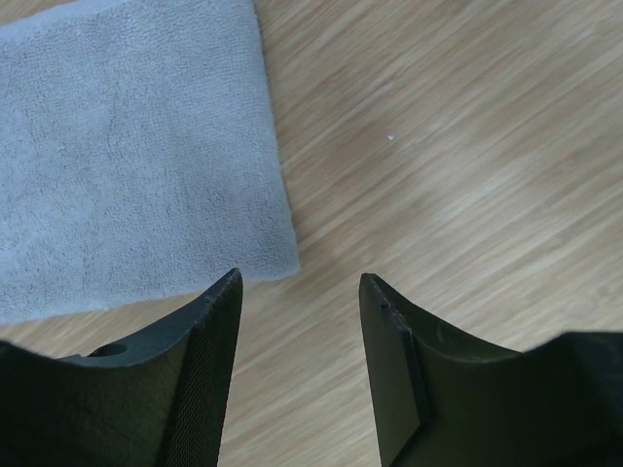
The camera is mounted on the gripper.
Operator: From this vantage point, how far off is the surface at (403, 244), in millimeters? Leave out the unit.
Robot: 180
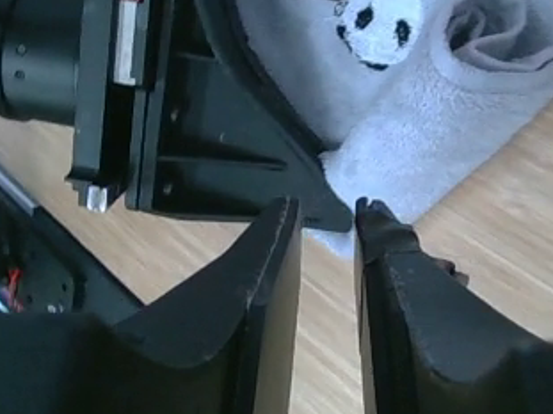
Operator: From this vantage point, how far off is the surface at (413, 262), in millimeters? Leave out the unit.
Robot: 105
